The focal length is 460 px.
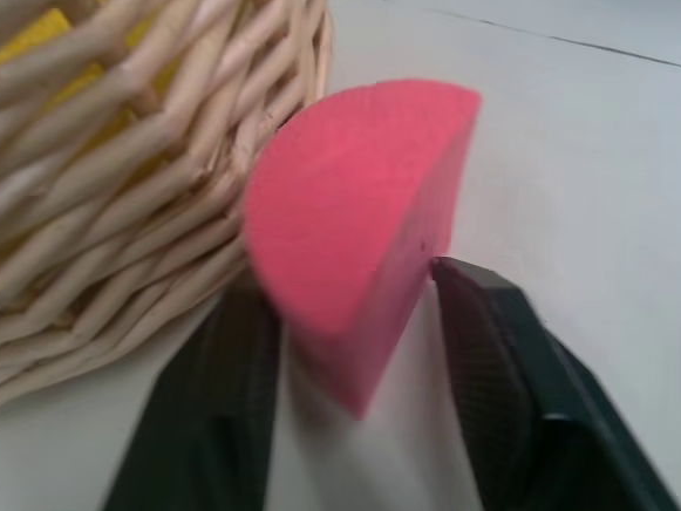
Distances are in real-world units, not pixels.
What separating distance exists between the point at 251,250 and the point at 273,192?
0.036 ft

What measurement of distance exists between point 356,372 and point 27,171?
0.061 metres

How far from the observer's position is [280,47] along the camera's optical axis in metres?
0.090

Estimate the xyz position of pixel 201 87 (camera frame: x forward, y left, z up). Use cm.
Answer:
(7.7, 2.4, 2.9)

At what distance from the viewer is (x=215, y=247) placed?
0.095 m

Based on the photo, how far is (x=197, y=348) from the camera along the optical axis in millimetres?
67

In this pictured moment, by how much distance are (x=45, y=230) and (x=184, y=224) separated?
0.022m

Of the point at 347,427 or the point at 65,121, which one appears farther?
the point at 347,427

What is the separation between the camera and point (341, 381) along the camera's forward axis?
0.082 metres

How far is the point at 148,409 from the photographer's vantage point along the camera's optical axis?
6.2 cm

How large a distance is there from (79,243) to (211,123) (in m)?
0.030

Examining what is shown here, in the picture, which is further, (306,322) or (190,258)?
(190,258)

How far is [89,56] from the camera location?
62 millimetres

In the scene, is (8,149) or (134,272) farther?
(134,272)

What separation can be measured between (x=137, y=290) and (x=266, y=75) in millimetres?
50

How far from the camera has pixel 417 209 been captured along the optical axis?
7.9 centimetres

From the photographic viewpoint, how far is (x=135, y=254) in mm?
84

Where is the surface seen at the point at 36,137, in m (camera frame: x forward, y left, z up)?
(0.063, 0.043, 0.017)

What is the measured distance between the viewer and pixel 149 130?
7.2 centimetres

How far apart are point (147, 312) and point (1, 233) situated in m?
0.033

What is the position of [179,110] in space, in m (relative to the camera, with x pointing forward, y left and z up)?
(0.074, 0.026, 0.024)
